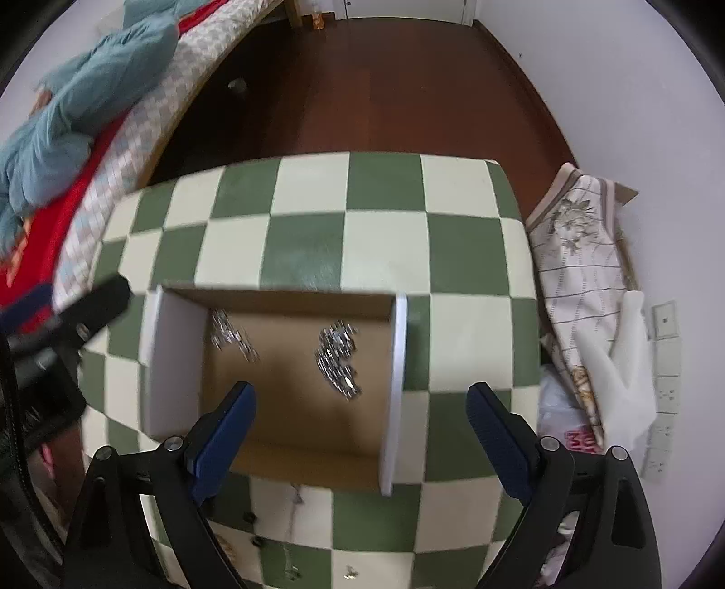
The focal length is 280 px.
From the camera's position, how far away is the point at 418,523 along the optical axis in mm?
188

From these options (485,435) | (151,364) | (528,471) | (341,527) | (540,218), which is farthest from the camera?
(540,218)

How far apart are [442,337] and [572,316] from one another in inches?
16.87

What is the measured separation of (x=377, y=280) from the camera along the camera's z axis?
23.5cm

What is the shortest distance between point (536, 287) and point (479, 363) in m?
0.45

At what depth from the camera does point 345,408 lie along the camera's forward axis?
214mm

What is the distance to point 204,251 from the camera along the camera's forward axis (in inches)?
10.01

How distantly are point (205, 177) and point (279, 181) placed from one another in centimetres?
10.7

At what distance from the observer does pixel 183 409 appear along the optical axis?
0.637 ft

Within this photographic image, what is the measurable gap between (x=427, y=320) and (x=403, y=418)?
0.273 ft

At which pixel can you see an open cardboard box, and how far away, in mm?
(399, 376), 149 mm

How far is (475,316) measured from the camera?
223mm

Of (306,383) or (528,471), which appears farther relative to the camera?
(306,383)

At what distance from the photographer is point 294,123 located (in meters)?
0.85

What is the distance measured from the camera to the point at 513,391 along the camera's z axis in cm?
20.7

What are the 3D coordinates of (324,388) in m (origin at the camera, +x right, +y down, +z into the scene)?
(-0.029, 0.066, 0.218)

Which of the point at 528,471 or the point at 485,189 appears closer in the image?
the point at 528,471

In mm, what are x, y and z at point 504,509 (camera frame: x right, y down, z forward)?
(134, 187, 183)

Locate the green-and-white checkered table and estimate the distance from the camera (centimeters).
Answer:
[385,236], 24.3 centimeters
